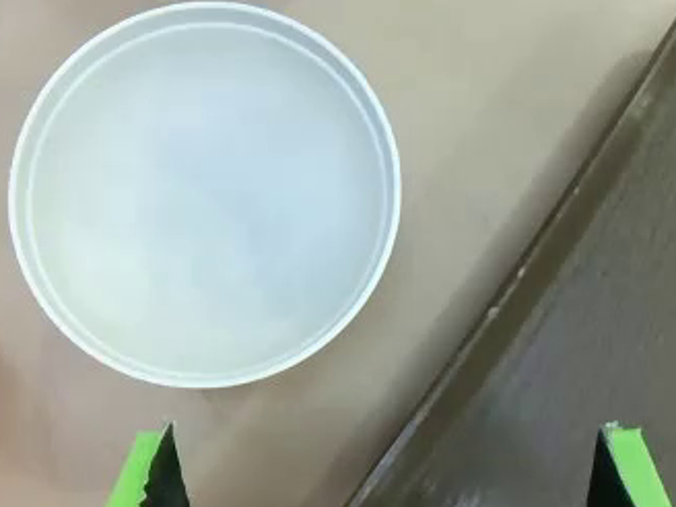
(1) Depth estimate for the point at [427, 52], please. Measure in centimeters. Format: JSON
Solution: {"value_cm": 27}
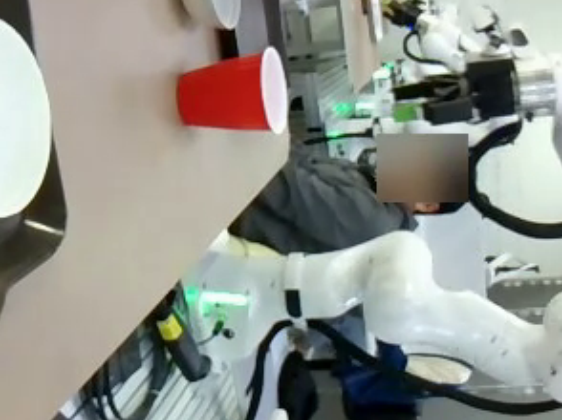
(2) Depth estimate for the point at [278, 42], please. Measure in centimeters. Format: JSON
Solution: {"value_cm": 117}
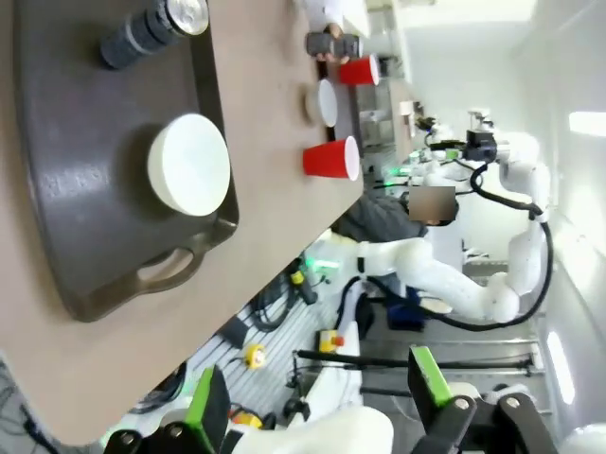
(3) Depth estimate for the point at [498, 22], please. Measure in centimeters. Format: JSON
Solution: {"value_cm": 302}
